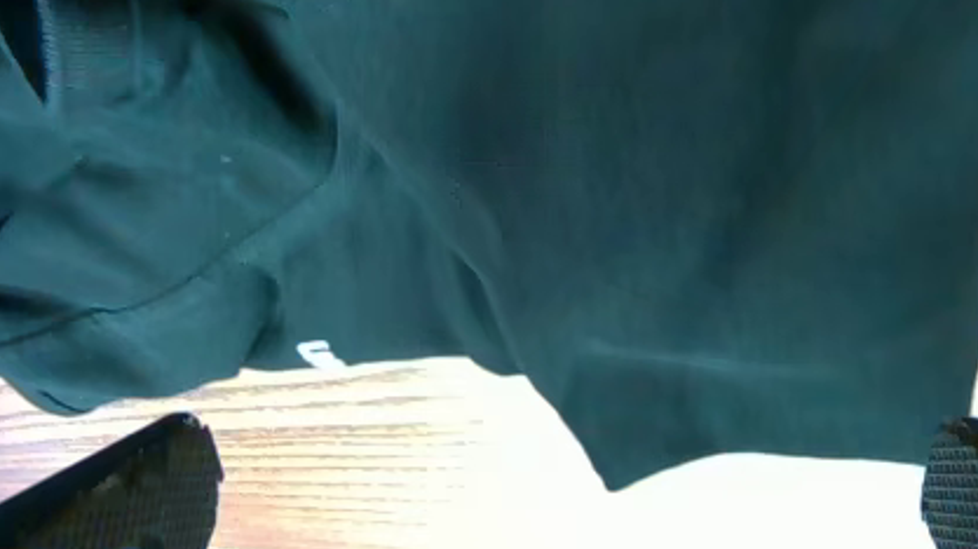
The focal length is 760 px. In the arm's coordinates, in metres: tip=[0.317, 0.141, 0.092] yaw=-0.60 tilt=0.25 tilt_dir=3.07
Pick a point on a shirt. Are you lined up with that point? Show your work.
Shirt: at (601, 64)
Going straight down, the gripper lands at: (656, 139)
Gap right in the image: about -0.013 m
Gap up in the image: about 0.015 m
Image right, in the arm's axes = (cos(yaw), sin(yaw)) = (cos(-0.60), sin(-0.60)) = (0.825, -0.565)
Image up, in the arm's axes = (-sin(yaw), cos(yaw)) = (0.565, 0.825)
Move = gap right * image right + gap up * image up = -0.013 * (0.825, -0.565) + 0.015 * (0.565, 0.825) = (-0.002, 0.020) m
New position = tip + move = (0.317, 0.141) + (-0.002, 0.020) = (0.315, 0.161) m
Length of the move = sqrt((-0.002)^2 + 0.020^2) = 0.02010 m
Lined up (within 0.02 m)? 0.02010 >= 0.02, so no
